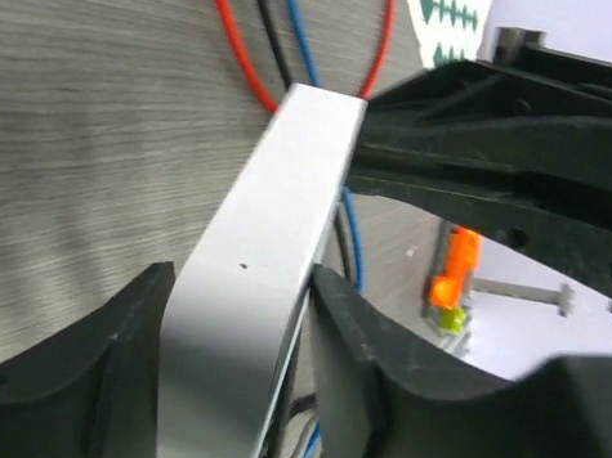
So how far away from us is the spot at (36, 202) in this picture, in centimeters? around 19.0 cm
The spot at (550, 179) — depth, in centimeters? around 20.3 cm
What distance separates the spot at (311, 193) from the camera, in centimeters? around 13.4 cm
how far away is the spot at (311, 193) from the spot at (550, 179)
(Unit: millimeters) around 109 mm
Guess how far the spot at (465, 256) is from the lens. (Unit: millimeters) around 707 mm
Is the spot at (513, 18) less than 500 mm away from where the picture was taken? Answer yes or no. no
